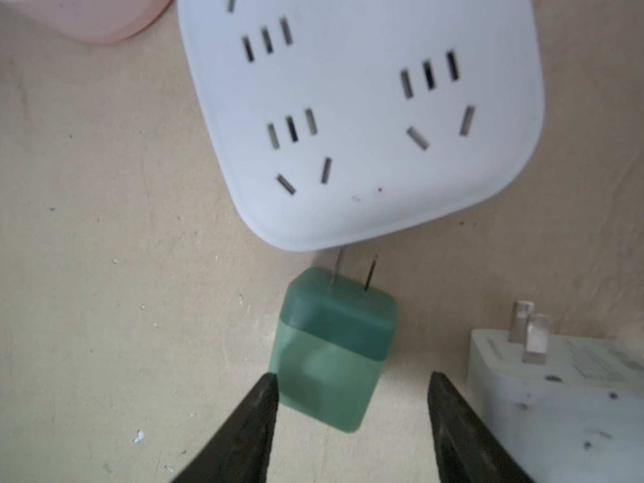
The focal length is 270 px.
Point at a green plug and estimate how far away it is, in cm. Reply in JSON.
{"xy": [331, 347], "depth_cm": 9.4}
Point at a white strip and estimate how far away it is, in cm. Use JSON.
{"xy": [360, 117], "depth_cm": 7.9}
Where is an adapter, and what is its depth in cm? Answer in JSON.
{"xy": [558, 389], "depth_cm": 8.0}
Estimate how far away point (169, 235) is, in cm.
13.0
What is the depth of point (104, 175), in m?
0.132
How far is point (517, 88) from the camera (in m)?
0.071
